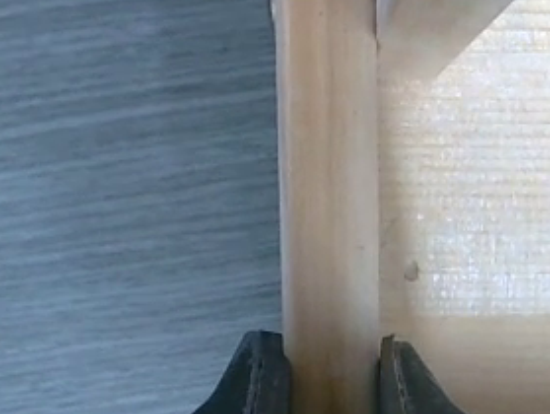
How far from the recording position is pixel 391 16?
0.12 m

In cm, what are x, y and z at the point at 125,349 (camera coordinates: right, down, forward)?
(-3.7, 3.6, 19.7)

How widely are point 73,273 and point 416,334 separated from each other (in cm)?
8.5

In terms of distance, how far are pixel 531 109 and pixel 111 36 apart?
0.10 meters

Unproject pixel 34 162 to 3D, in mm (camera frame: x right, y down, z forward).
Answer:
(-57, -10, 193)

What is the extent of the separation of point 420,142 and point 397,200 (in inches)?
0.54

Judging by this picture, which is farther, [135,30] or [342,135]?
[135,30]

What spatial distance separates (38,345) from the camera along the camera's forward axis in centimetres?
19.9

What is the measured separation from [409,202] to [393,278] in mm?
18

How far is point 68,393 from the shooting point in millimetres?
200

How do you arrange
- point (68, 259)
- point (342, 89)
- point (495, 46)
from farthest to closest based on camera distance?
point (68, 259) → point (495, 46) → point (342, 89)

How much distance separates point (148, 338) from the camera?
19.7cm

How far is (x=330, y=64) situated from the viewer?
0.428 ft

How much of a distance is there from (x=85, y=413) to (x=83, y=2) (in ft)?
0.33

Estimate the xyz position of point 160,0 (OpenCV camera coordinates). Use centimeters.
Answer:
(-2.6, -4.8, 18.7)

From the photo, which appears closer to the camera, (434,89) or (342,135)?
(342,135)

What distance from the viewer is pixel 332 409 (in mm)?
134

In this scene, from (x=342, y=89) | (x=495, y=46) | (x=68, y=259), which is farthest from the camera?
(x=68, y=259)

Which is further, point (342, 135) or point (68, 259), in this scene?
point (68, 259)

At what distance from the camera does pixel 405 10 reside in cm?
12.1

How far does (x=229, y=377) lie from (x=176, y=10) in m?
0.10

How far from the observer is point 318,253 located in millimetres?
134

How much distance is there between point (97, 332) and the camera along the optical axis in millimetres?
197
